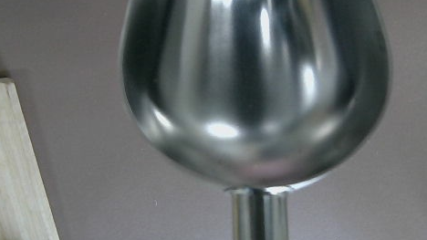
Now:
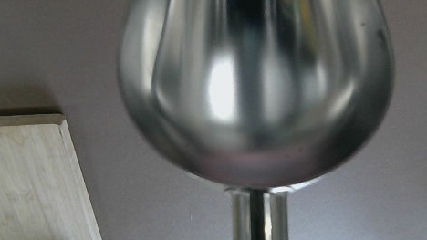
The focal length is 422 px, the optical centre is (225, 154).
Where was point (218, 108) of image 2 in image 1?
moved
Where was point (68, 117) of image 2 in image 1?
[17, 82]
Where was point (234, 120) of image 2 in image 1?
moved
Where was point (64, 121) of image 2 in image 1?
[12, 84]
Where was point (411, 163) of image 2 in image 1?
hidden
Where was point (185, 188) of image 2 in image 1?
[147, 165]
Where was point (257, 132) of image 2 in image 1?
moved
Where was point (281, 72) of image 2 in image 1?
moved
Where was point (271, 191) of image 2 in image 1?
moved
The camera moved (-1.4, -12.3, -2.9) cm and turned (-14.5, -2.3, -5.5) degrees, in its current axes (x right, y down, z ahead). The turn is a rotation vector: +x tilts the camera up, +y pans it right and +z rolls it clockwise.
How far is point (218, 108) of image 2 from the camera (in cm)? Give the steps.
In image 1: it moved, so can't triangulate
Depth by eye ≈ 11.4 cm
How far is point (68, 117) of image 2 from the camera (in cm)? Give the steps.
In image 1: (17, 82)
Lens distortion: small
Corrected for the turn = (17, 82) rotated by (14.5, 2.3, 5.5) degrees = (35, -54)
Disparity in y = -54 − 117 = -171 px
Pixels from centre = -54 − 154 = -208 px
Depth = (focal length × move down − pixels from centre × move ahead) / disparity = (422 × (-12.3) − (-208) × (-2.9)) / (-171) = (-5190.6 − 603.2) / (-171) = -5793.8 / (-171) = 33.9 cm
